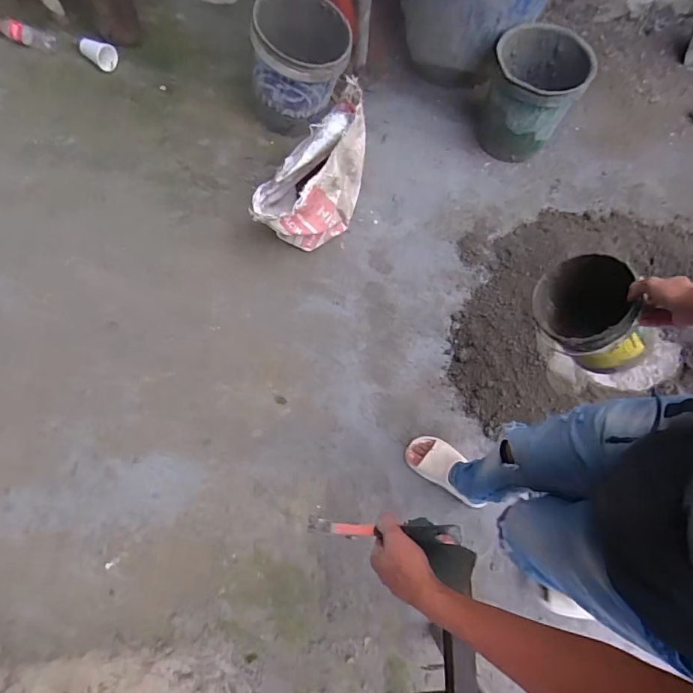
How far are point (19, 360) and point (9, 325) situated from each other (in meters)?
0.107

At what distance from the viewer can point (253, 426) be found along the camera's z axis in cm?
126.0

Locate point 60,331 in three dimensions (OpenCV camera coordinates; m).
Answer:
(-0.775, -0.042, 1.202)

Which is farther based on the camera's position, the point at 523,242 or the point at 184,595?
the point at 523,242

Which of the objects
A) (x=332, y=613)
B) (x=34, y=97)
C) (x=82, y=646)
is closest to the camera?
(x=82, y=646)

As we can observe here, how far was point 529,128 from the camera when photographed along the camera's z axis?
139.4cm

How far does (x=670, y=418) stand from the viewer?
52.1 centimetres

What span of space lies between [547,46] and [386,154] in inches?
22.55

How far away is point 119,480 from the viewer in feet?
3.726

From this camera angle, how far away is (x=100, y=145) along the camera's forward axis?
4.587ft

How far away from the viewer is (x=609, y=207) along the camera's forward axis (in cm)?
147.8

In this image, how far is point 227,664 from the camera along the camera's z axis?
1.108 metres

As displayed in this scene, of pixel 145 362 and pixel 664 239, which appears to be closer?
pixel 145 362

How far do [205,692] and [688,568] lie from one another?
1.137m

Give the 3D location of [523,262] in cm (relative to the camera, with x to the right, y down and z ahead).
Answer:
(55.6, -26.5, 139.5)

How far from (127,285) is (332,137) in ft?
2.276

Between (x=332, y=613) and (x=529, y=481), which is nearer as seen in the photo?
(x=529, y=481)

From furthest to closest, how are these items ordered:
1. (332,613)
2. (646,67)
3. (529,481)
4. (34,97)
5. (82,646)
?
(646,67) → (34,97) → (332,613) → (82,646) → (529,481)

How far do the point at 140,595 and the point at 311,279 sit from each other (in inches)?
38.18

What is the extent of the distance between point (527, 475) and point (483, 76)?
4.654 ft

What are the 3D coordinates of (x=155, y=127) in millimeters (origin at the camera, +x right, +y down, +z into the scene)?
(-627, -718, 1458)

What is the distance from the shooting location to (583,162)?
1.551m

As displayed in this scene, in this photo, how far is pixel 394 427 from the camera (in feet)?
4.353
